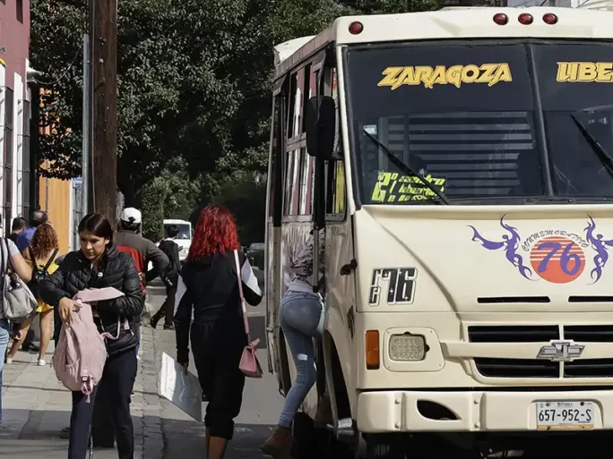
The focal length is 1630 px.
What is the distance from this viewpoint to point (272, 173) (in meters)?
12.2

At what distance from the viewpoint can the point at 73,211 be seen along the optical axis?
47238 mm

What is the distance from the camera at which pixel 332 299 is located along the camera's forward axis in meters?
8.99

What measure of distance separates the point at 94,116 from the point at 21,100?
13.3m

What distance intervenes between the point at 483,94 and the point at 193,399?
2.53 meters

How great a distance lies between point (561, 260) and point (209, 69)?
28.6 m

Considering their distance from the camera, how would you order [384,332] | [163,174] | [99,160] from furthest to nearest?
1. [163,174]
2. [99,160]
3. [384,332]

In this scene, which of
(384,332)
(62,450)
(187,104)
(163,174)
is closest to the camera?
(384,332)

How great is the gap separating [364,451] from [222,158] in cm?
3160

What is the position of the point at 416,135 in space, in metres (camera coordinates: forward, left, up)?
(8.74, -0.59, 0.50)

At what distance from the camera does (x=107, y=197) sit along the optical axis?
16932mm

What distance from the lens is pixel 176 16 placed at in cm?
3586

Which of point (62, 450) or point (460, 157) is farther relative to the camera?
point (62, 450)

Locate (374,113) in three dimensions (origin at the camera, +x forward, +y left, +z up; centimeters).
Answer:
(885, -37, 63)

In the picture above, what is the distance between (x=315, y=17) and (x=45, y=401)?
30.8 m

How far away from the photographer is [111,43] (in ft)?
56.3

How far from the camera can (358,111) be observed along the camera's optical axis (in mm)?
8858

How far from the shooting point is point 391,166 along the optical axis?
8.71m

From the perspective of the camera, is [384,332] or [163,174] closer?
[384,332]

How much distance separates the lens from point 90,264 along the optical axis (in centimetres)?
926

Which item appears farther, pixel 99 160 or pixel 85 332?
pixel 99 160

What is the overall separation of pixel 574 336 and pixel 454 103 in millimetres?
1500

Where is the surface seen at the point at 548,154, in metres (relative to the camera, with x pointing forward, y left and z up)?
(8.72, -1.29, 0.40)
